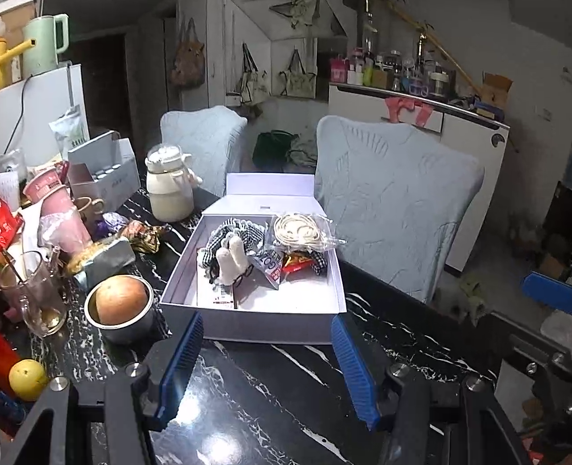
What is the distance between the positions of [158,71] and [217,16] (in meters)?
1.467

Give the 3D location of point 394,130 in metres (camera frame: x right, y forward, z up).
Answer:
(0.288, 0.644, 0.269)

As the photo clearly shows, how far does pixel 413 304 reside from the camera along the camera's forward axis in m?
0.384

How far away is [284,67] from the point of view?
7.261 feet

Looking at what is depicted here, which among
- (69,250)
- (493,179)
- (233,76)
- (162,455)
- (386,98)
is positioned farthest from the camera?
(233,76)

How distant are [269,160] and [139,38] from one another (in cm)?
256.7

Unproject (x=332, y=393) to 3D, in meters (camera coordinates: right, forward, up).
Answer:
(0.055, 0.265, -0.178)

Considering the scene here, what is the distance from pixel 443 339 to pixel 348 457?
0.218 metres

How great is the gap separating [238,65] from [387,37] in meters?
1.168

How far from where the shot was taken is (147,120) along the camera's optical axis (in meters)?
3.046

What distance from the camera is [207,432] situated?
0.215m

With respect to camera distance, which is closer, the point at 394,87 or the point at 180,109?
the point at 394,87

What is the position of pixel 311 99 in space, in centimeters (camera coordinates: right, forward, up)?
(23.1, 213.5, 113.3)

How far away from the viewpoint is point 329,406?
25.0 centimetres

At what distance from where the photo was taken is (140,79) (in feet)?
9.146

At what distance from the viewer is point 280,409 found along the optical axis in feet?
0.807

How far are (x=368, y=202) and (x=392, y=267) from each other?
168 mm

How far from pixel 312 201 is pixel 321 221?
15.6 cm

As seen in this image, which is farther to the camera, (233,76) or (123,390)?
(233,76)

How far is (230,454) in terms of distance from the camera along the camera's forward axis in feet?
0.645

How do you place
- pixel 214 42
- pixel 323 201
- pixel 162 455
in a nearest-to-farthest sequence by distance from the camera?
pixel 162 455, pixel 323 201, pixel 214 42

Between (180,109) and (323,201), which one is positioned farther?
(180,109)

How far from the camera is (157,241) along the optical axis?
46.0 cm
